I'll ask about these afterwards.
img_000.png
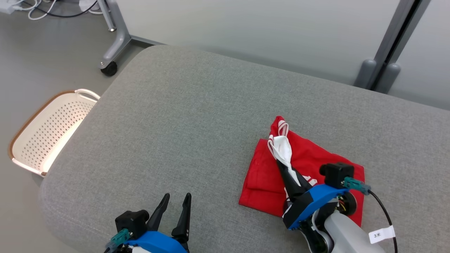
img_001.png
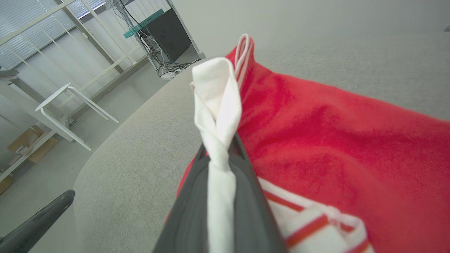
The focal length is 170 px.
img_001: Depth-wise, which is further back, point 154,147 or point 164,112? point 164,112
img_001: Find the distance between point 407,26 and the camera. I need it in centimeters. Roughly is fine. 39 cm
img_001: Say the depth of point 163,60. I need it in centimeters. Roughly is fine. 170 cm
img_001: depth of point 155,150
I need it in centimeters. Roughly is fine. 27 cm
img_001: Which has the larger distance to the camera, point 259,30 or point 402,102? point 259,30
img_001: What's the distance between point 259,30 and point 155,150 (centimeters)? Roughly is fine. 60 cm
